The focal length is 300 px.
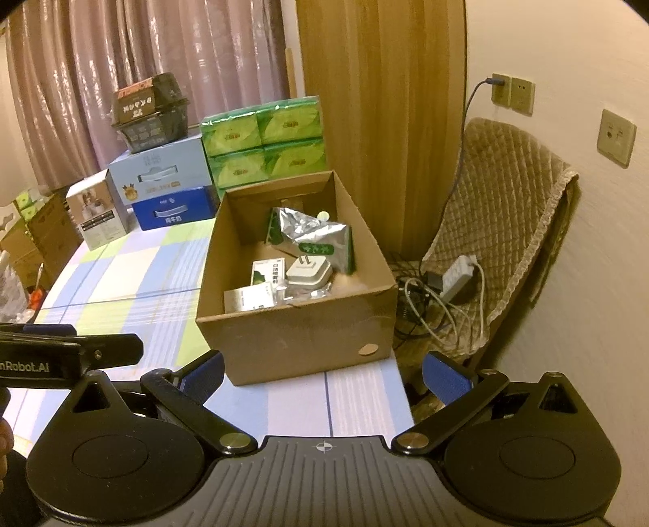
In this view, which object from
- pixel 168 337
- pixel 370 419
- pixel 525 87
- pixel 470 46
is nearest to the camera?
pixel 370 419

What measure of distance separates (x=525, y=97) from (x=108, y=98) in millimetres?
1885

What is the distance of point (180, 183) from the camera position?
0.649 meters

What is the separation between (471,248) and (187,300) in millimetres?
739

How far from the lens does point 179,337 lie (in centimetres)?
44.3

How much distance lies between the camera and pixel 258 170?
635mm

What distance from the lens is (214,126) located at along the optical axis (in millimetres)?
561

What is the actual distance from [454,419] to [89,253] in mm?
928

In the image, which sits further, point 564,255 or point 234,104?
point 234,104

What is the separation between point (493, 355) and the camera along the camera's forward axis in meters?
0.885

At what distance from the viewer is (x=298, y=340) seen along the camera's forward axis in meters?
0.326

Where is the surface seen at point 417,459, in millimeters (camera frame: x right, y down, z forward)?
(19, 36, 52)

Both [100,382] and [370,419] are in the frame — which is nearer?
[100,382]

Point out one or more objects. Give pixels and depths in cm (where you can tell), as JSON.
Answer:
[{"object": "white plug adapter", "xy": [308, 272], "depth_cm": 47.4}, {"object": "silver-and-green foil pouch", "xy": [321, 235], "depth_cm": 50.8}, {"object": "open cardboard box", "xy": [296, 337], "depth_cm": 32.3}, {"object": "white-and-green medicine carton", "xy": [264, 274]}, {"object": "quilt-covered chair", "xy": [499, 219], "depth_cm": 65.9}]

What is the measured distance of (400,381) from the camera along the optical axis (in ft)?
1.166

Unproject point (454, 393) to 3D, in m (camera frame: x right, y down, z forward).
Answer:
(0.045, 0.039, 0.094)

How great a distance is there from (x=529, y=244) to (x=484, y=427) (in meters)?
0.656

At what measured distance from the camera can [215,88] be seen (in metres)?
1.298
